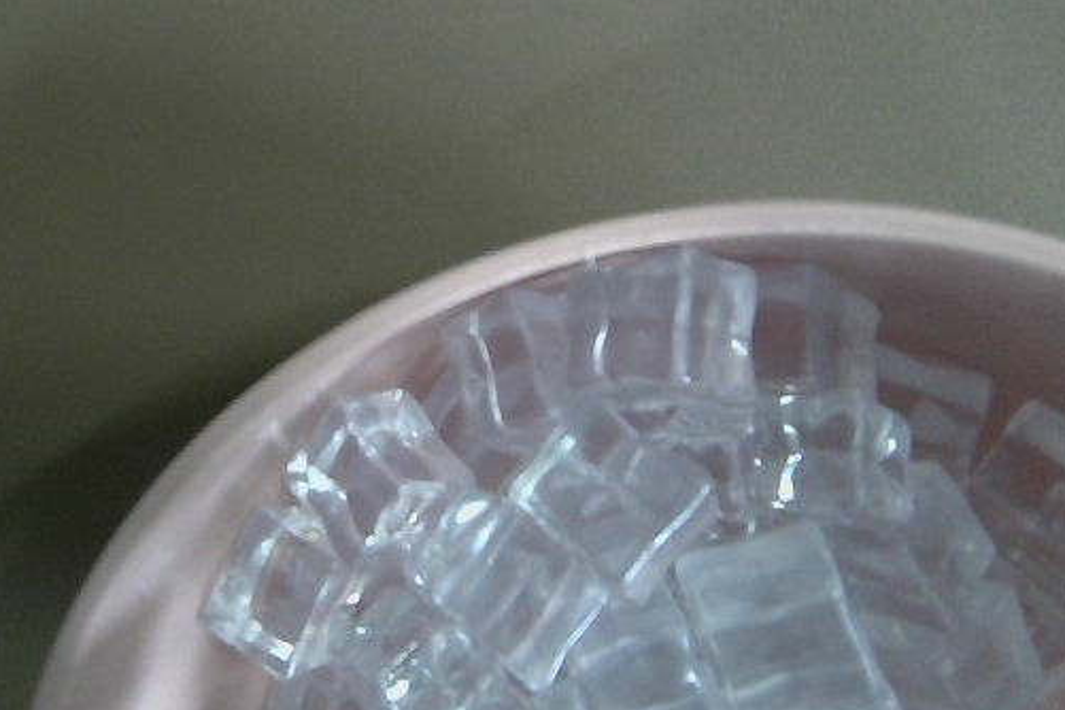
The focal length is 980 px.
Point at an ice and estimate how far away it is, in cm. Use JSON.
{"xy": [370, 443], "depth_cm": 17.0}
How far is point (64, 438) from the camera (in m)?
0.227
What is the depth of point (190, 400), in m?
0.223
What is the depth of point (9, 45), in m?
0.214
